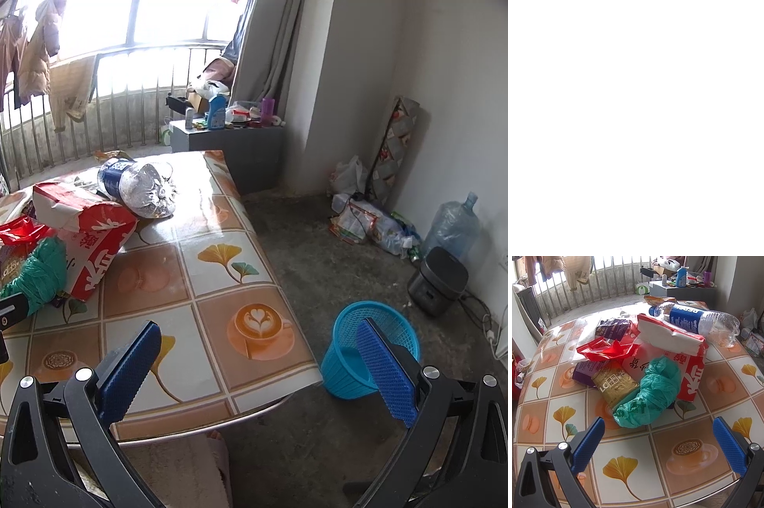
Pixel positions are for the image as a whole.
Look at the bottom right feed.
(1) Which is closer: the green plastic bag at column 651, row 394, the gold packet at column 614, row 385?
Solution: the green plastic bag
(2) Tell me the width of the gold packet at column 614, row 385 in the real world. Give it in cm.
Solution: 4.9 cm
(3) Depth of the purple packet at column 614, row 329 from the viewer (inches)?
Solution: 9.9 in
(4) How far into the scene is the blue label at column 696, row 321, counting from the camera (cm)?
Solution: 22.3 cm
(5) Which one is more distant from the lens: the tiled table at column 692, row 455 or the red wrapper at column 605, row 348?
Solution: the red wrapper
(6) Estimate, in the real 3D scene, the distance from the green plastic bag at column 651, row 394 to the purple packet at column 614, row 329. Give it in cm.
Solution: 17.8 cm
